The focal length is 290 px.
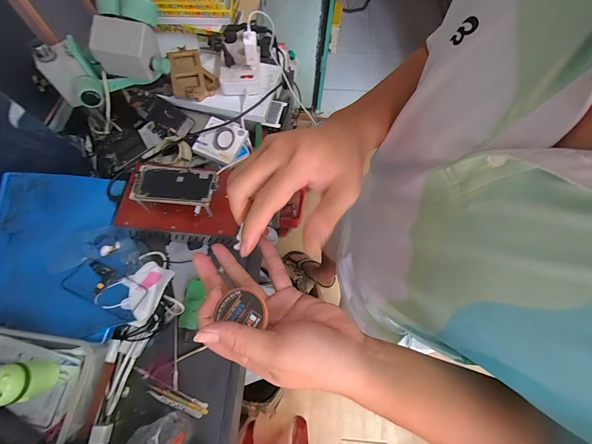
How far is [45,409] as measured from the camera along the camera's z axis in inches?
18.74

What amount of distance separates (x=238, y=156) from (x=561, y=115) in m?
0.645

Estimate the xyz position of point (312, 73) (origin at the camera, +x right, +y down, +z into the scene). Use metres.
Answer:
(0.094, -0.826, 1.590)

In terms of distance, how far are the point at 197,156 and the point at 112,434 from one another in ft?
1.954

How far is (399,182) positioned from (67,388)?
1.988 ft

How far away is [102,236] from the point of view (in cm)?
62.5

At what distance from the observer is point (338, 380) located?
0.230m

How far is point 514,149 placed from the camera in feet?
0.575

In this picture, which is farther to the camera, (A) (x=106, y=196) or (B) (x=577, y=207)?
(A) (x=106, y=196)

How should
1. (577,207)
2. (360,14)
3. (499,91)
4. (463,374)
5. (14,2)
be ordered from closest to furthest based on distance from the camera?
(577,207)
(499,91)
(463,374)
(14,2)
(360,14)

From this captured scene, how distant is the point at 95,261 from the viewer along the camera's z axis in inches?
23.37

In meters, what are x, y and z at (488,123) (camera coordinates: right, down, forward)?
(0.132, -0.068, 0.196)

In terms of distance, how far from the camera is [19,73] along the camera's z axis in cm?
56.8

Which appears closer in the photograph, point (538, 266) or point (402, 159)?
point (538, 266)

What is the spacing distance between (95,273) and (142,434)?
1.045 ft

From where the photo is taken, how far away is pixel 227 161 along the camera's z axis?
714mm

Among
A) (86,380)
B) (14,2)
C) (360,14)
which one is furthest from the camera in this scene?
(360,14)

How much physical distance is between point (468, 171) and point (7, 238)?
71.8 centimetres

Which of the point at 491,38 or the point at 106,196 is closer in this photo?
the point at 491,38

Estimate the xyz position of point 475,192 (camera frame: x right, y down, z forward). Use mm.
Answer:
(132, -22, 209)

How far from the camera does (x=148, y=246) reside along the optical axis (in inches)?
25.80

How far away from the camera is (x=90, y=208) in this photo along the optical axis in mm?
625

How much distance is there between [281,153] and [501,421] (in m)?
0.316
